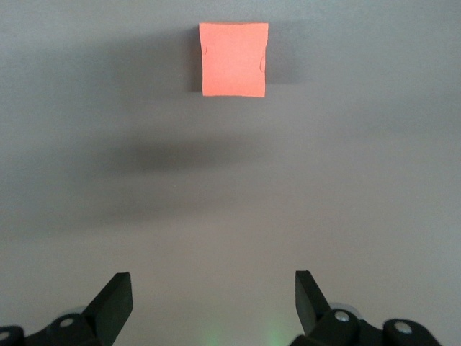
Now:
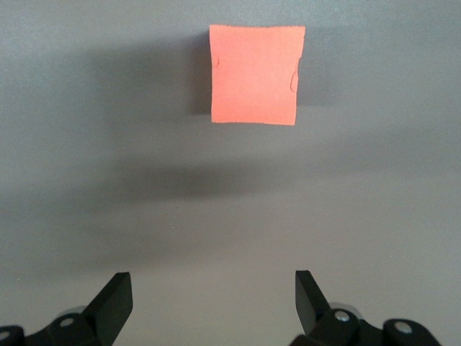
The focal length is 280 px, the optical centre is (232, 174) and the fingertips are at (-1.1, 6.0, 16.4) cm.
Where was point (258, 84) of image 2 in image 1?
[237, 66]
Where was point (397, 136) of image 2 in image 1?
[353, 108]
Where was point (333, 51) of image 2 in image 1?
[297, 39]
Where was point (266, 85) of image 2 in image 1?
[242, 67]
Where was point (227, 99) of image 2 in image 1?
[213, 78]
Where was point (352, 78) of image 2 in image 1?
[314, 61]
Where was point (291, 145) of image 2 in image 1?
[268, 117]
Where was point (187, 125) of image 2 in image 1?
[185, 100]
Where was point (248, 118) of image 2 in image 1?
[229, 92]
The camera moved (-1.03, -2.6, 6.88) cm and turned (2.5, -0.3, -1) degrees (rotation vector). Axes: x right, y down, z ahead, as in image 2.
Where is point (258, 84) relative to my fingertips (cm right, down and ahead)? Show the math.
Same point in image 1: (237, 66)
Lens distortion: small
Without the rotation = (237, 66) rotated by (-2.5, 0.3, 1) degrees = (240, 80)
Shift in x = 240 - 258 = -18 px
Pixels from centre = 240 - 232 = 8 px
Depth = (focal length * move right - pixels from centre * move ahead) / shift = (280 * (-1.03) - 8 * 6.88) / (-18) = (-288.4 - 55.04) / (-18) = -343.44 / (-18) = 19.1 cm
Right of the camera = (x - centre x) * depth / focal length = (258 - 232) * 19.1 / 280 = 1.8 cm
Down from the camera = (y - centre y) * depth / focal length = (84 - 174) * 19.1 / 280 = -6.1 cm
Offset = (right, down, depth) - fingertips = (1.8, -6.1, 19.1) - (-1.1, 6.0, 16.4) = (2.9, -12.1, 2.7) cm
Would the fingertips close on that exact spot? no
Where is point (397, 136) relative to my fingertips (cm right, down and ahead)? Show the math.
Same point in image 1: (353, 108)
Lens distortion: small
Without the rotation = (353, 108) rotated by (-2.5, 0.3, 1) degrees = (355, 123)
Shift in x = 355 - 397 = -42 px
Pixels from centre = 355 - 232 = 123 px
Depth = (focal length * move right - pixels from centre * move ahead) / shift = (280 * (-1.03) - 123 * 6.88) / (-42) = (-288.4 - 846.24) / (-42) = -1134.64 / (-42) = 27.0 cm
Right of the camera ≈ 16.1 cm
Down from the camera ≈ -3.6 cm
Offset = (right, down, depth) - fingertips = (16.1, -3.6, 27.0) - (-1.1, 6.0, 16.4) = (17.2, -9.6, 10.6) cm
Would the fingertips close on that exact spot? no
